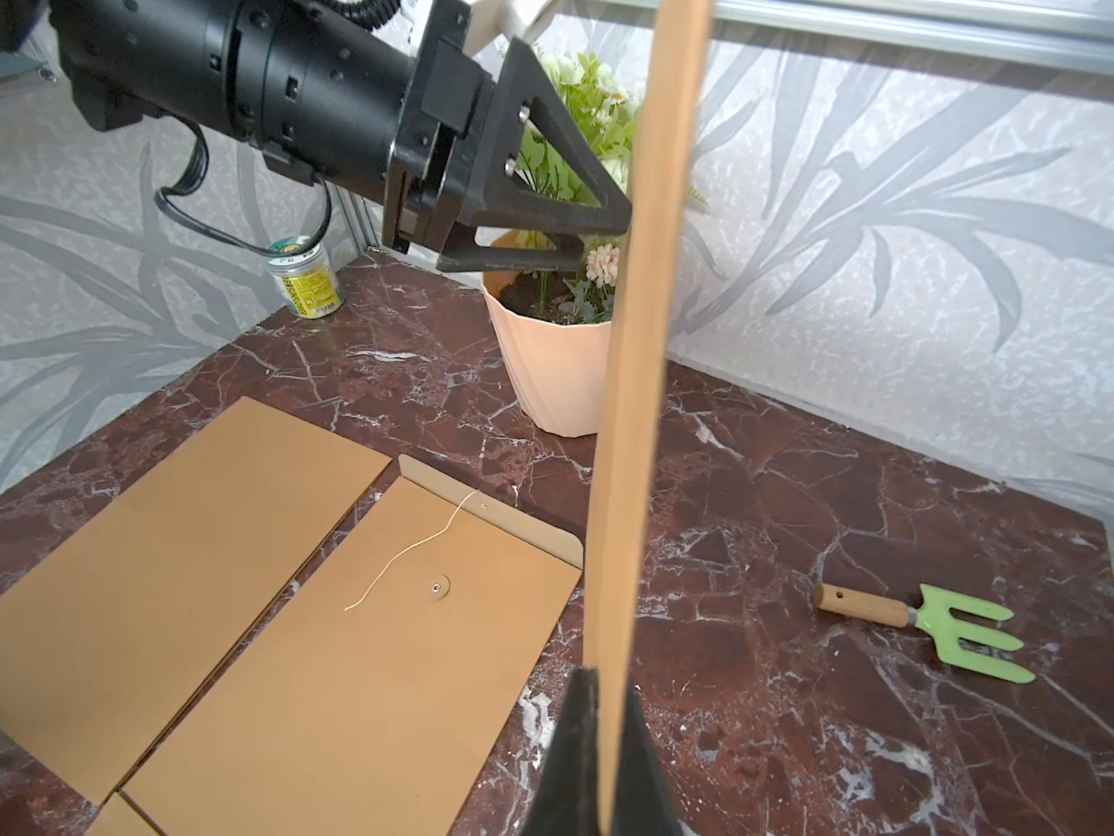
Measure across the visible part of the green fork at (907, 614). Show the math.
Physical size ≈ 19.8 cm
Edges: (816, 588), (1021, 647)
Size in the image = √((1021 − 816)² + (647 − 588)²) = 213 px
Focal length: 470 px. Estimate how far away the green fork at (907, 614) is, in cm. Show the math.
Distance = focal length × physical size ÷ size in the image = 470 × 19.8 ÷ 213 = 43.7 cm
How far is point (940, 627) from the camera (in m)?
0.44
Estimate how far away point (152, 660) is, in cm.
41.8
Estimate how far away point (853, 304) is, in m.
0.55
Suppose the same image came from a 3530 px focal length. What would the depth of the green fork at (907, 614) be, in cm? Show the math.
Distance = focal length × physical size ÷ size in the image = 3530 × 19.8 ÷ 213 = 328.1 cm
